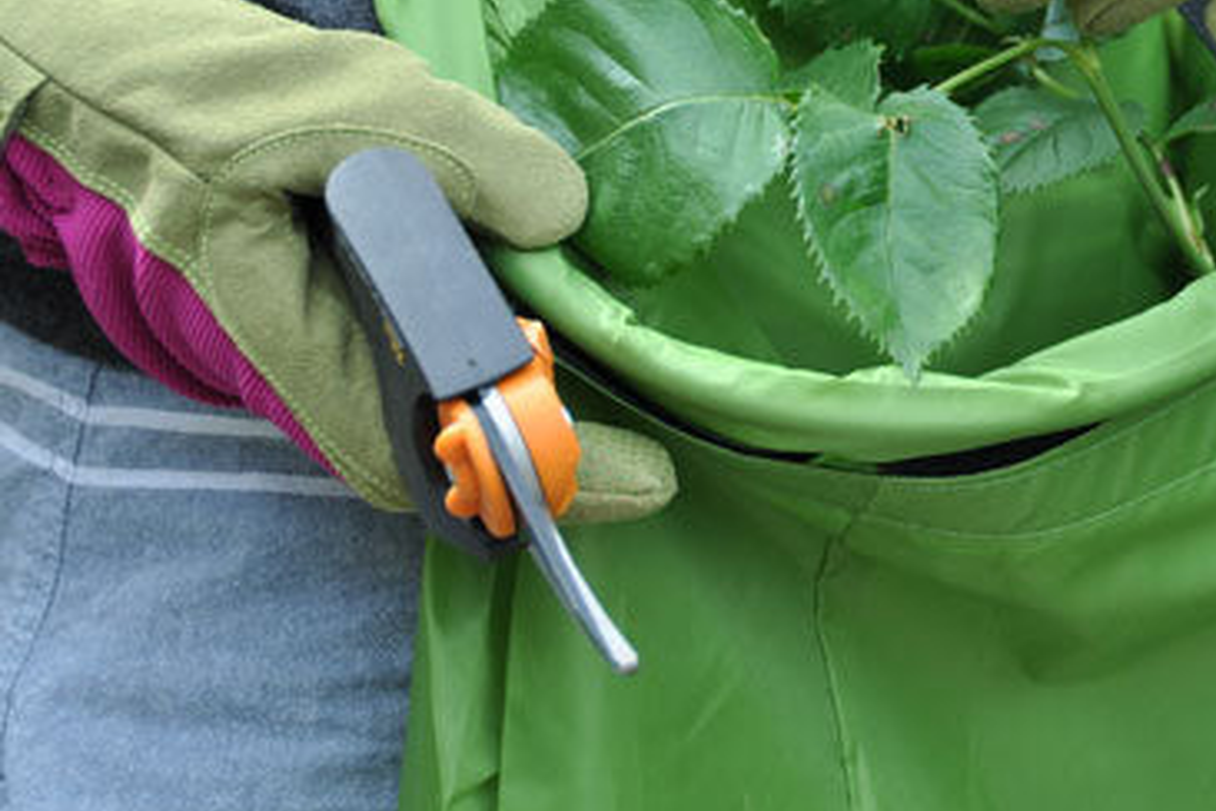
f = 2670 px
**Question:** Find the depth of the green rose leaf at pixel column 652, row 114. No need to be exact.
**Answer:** 26 inches

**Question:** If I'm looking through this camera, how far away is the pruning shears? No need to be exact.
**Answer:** 23 inches

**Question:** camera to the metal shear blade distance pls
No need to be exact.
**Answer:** 23 inches

